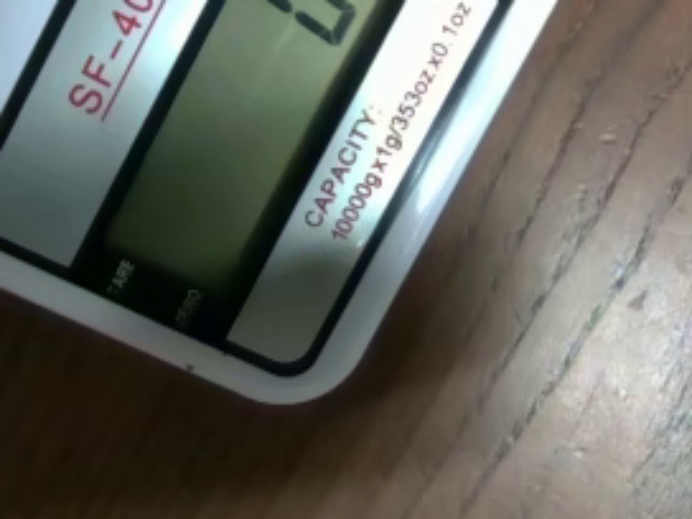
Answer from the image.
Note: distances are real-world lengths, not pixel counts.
Going straight from the spot at pixel x=609, y=515 to the spot at pixel x=258, y=387 covers seven centimetres.
For the spot at pixel x=609, y=515 versus the spot at pixel x=258, y=387, the deeper object is the spot at pixel x=609, y=515.
A string stretched from the spot at pixel x=293, y=186 to the spot at pixel x=69, y=499 would measure seven centimetres.
Relative to the camera, the spot at pixel x=293, y=186 sits at a depth of twelve centimetres.
Looking through the camera, the spot at pixel x=418, y=273 is about fourteen centimetres away.
Relative to the camera, the spot at pixel x=538, y=436 sits at a depth of fifteen centimetres.
The spot at pixel x=24, y=309 sits fourteen centimetres from the camera.
The camera is separated from the spot at pixel x=69, y=499 by fifteen centimetres.
